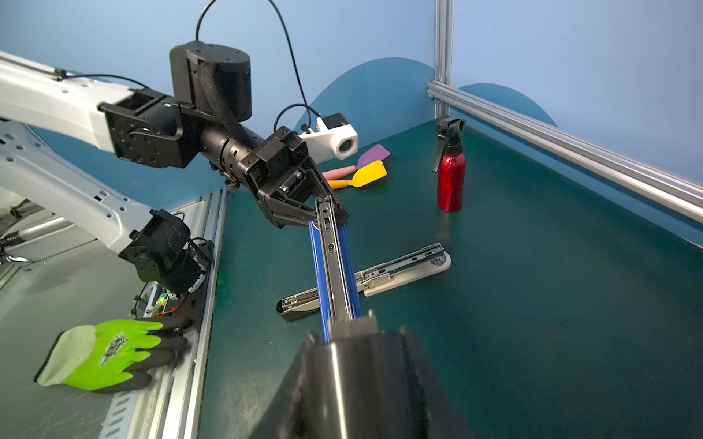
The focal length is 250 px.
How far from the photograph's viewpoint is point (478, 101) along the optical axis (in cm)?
62.3

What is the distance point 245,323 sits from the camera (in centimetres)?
40.5

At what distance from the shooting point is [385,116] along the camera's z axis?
0.780m

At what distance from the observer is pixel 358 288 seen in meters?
0.388

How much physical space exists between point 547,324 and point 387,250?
24.1 centimetres

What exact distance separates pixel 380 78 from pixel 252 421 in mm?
748

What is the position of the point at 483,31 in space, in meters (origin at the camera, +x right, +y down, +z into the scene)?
(0.313, -0.384, 0.595)

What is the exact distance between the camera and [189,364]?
0.375 m

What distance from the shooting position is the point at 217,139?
0.276 meters

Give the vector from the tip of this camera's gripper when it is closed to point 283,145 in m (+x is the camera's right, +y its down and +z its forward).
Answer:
(-0.068, -0.102, 0.146)

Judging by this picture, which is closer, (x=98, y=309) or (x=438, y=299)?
(x=438, y=299)

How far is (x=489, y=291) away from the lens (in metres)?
0.365

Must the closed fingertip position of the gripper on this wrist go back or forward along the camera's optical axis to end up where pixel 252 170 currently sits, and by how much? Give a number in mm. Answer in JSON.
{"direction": "forward", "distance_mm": 135}

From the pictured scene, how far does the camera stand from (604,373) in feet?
0.896

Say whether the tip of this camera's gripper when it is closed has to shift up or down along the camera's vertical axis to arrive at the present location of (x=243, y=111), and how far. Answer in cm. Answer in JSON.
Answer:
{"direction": "up", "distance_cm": 14.0}

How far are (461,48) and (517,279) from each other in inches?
23.32

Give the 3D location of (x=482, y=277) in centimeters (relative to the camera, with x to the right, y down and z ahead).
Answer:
(19.9, 11.0, 38.2)

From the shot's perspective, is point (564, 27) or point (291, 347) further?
point (564, 27)

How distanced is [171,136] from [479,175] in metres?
0.560

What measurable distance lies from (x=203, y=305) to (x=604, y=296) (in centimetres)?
61.8

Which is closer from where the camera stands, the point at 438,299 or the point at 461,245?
the point at 438,299

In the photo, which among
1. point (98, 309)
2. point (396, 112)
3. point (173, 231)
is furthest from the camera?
point (396, 112)

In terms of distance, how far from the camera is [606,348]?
0.288 metres

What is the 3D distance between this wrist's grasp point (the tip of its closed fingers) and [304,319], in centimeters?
33.0

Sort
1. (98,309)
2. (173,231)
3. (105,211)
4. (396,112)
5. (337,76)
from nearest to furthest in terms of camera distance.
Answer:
(105,211)
(173,231)
(98,309)
(337,76)
(396,112)

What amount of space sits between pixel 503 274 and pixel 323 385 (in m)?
0.399

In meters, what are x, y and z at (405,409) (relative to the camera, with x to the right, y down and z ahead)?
(0.013, 0.048, 0.061)
